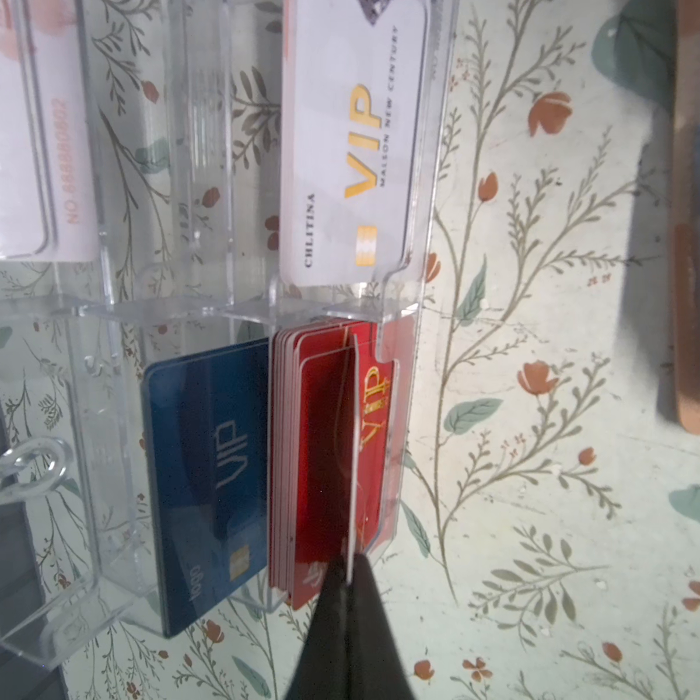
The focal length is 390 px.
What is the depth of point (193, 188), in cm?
17.2
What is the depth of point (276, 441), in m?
0.12
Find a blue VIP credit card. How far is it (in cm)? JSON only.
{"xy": [206, 389], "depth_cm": 11.5}
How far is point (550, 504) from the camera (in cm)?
14.5
